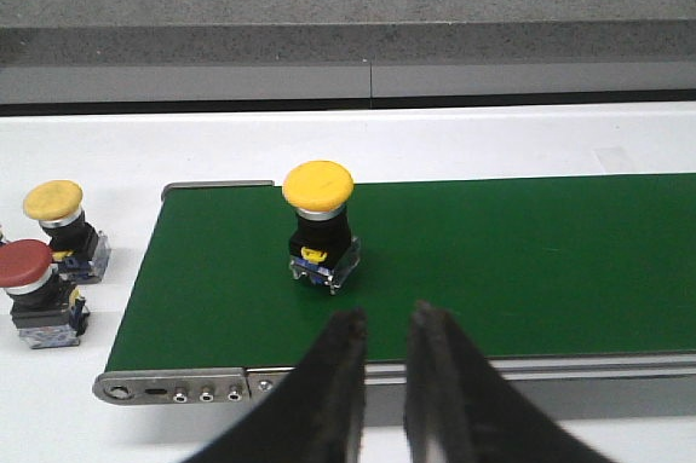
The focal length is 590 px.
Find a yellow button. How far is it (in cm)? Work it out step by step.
Pixel: (318, 186)
Endpoints: (283, 186), (352, 186)
Apparent size = 352 - 283 = 69 px
True size ≈ 3.7 cm
Depth = focal length * true size / apparent size = 590 * 3.7 / 69 = 31.6 cm
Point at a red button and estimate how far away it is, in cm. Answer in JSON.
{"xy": [26, 259], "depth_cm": 36.8}
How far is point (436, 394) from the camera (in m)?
0.089
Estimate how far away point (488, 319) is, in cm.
34.4
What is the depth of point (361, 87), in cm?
60.9
